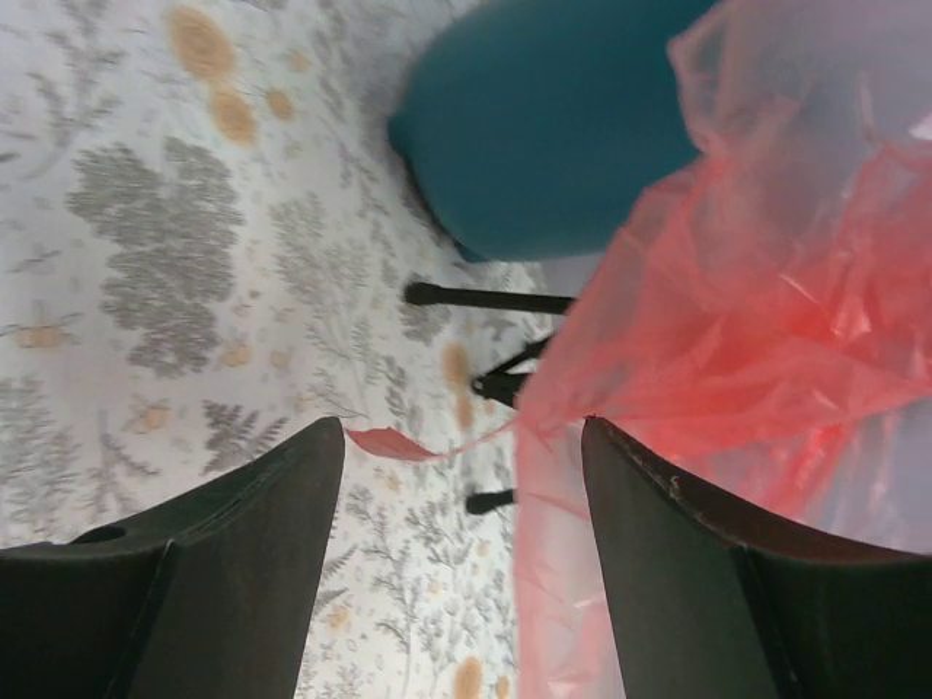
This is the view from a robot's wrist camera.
- axial distance tip to the black tripod seen at column 497, row 385 (millimeters): 211
- sideways move to the black tripod seen at column 497, row 385 (millimeters; count right as positive): 26
